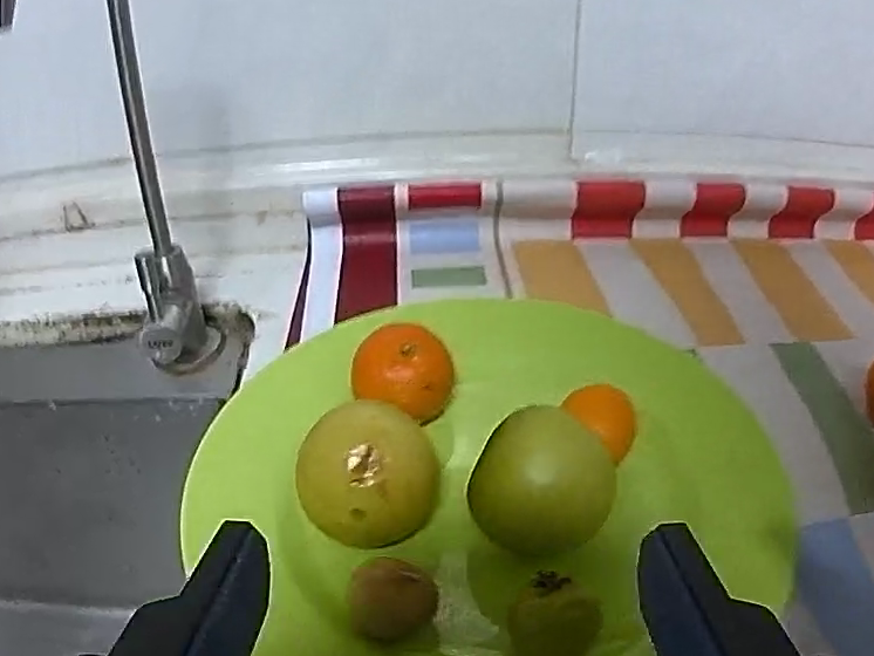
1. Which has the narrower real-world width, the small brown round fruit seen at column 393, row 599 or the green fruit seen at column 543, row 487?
The small brown round fruit
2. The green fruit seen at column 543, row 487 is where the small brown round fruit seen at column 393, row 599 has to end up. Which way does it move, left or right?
Right
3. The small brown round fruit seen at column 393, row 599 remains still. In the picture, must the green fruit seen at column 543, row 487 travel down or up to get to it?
Down
